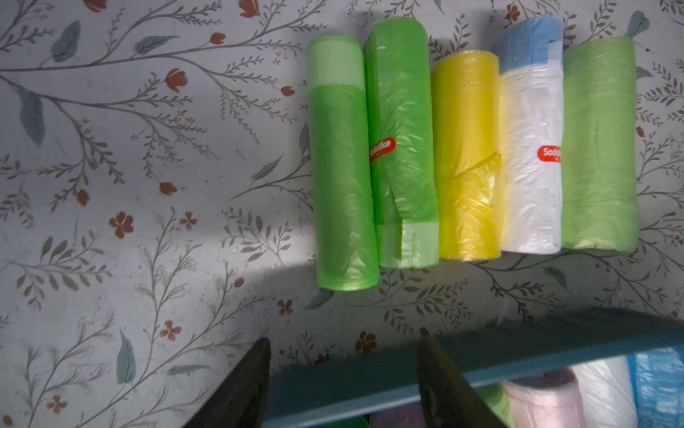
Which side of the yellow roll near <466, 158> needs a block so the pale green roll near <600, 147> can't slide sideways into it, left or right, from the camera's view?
Right
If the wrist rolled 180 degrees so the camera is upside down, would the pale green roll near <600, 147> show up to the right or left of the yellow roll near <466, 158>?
Left
